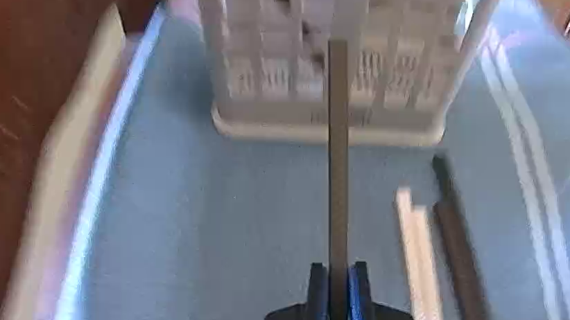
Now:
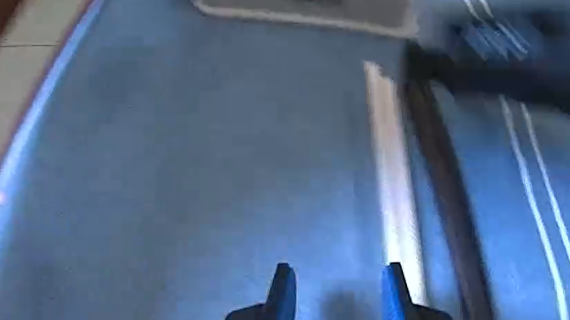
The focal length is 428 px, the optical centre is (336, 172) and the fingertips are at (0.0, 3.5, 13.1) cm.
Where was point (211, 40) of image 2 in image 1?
[237, 170]
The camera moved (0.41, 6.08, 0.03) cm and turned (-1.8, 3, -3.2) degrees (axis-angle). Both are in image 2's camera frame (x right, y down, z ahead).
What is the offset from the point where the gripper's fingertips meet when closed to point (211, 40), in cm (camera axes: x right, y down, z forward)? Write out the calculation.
Match in image 1: (237, 170)
Lens distortion: too large to triangulate
Depth ≈ 21.9 cm
Right of the camera ≈ -6.8 cm
Down from the camera ≈ -7.2 cm
From the fingertips = (right, down, depth) - fingertips = (-6.8, -7.2, 21.9) - (0.0, 3.5, 13.1) = (-6.8, -10.7, 8.8) cm
Between the fingers? no
